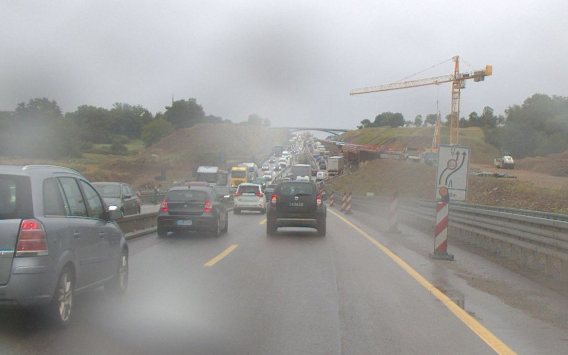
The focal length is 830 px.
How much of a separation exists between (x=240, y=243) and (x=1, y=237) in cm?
1383

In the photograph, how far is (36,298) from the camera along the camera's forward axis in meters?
7.59

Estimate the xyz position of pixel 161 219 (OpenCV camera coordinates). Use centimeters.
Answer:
(-331, 107, 2261)

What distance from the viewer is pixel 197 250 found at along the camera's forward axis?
62.6 ft

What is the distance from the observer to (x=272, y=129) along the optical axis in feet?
78.9

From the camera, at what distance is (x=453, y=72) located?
701 inches

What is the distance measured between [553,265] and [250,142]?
33.3 feet

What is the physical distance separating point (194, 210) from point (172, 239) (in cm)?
95

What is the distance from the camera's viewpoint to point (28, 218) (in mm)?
7463

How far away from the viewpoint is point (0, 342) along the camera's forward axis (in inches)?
289

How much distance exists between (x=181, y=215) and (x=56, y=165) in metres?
15.0

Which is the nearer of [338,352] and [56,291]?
[338,352]

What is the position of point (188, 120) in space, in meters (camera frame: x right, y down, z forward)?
(-2.59, -1.46, 22.67)

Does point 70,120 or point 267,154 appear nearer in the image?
point 70,120

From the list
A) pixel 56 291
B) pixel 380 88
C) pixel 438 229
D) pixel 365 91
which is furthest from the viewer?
pixel 380 88

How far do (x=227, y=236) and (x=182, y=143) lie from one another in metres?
3.09

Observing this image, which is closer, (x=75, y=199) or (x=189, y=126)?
(x=75, y=199)

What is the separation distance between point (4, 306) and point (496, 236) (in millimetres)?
14144

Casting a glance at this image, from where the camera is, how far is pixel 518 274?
1749cm

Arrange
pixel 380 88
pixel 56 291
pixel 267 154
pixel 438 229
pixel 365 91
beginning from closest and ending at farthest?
pixel 56 291, pixel 438 229, pixel 267 154, pixel 365 91, pixel 380 88

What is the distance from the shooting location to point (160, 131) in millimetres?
22390

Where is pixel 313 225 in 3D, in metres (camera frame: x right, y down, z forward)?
(0.88, 1.34, 24.21)

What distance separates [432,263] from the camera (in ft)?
58.4
